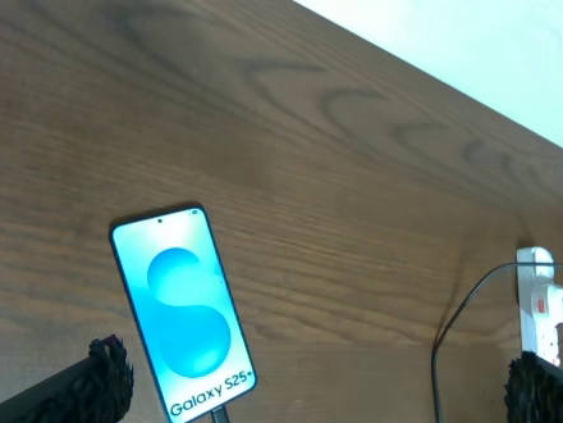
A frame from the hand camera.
How wide should I open the fingers to get around the phone?
The phone has a width of 2.9 inches.
The phone: how long?
The estimated length of the phone is 6.3 inches.
how far between the phone at pixel 169,264 and the white adapter at pixel 548,309
The white adapter at pixel 548,309 lies at a distance from the phone at pixel 169,264 of about 18.6 inches.
Distance of the phone from the lens?
Along the camera's viewing axis, the phone is 12.5 inches out.
